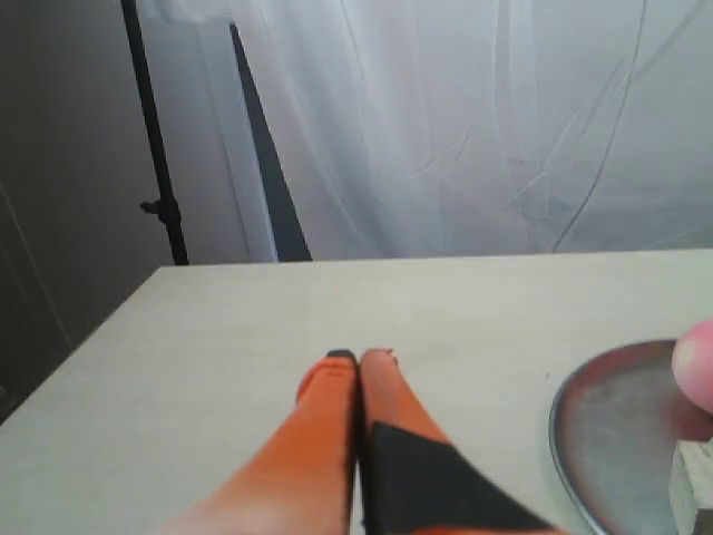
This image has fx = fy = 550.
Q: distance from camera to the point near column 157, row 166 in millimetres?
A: roughly 835 millimetres
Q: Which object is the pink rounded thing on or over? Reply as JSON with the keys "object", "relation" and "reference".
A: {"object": "pink rounded thing", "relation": "on", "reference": "round grey plate"}
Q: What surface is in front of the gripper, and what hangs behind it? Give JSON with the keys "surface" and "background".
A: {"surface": "pale tabletop", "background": "white translucent sheeting"}
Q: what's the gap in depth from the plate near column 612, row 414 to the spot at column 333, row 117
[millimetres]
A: roughly 422 millimetres
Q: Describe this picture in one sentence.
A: An orange and black gripper reaches over a pale table with a round grey dish at the right holding a pink rounded object and a pale block, in front of white sheeting.
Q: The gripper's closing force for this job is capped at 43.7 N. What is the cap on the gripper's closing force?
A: The closing force is capped at 43.7 N.
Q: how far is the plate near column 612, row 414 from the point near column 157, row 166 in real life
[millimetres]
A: roughly 688 millimetres
